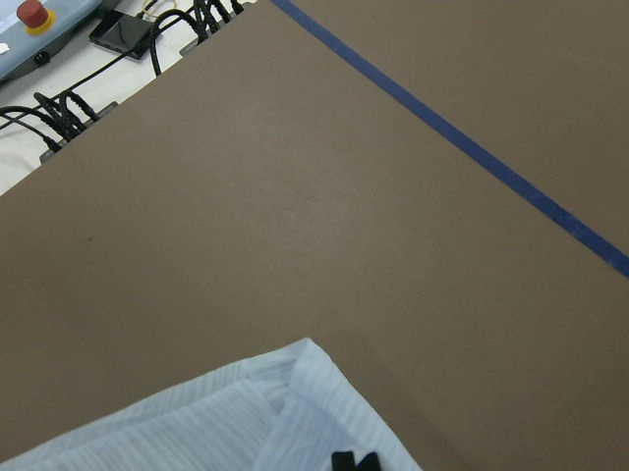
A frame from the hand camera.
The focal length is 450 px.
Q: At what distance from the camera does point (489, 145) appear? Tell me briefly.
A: About 10.9 in from the camera.
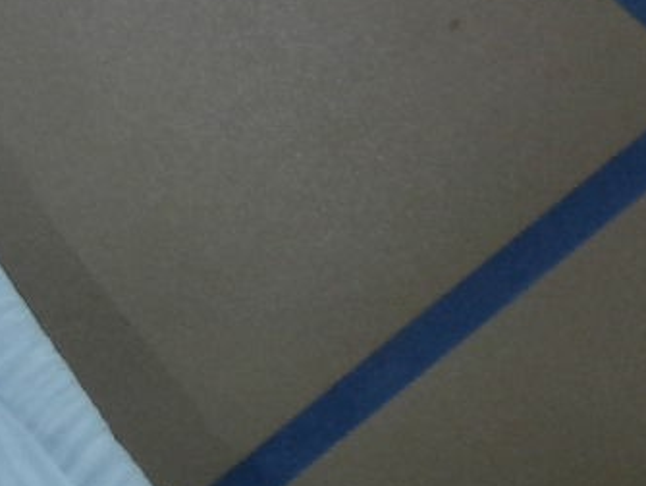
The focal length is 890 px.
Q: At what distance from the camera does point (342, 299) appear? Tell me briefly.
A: About 7.6 in from the camera.
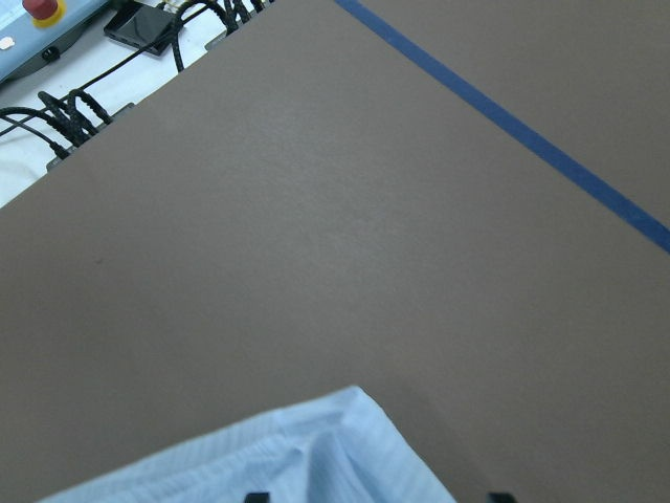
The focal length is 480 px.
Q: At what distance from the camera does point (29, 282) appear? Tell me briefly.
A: About 10.7 in from the camera.
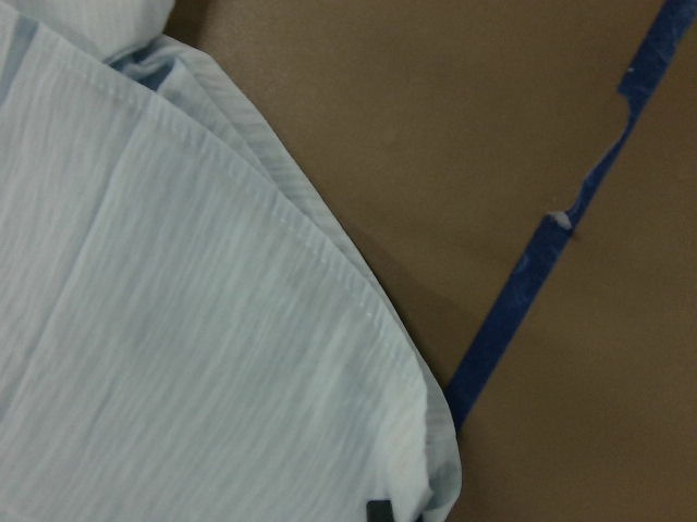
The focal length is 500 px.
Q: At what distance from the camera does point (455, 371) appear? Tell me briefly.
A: About 6.4 in from the camera.
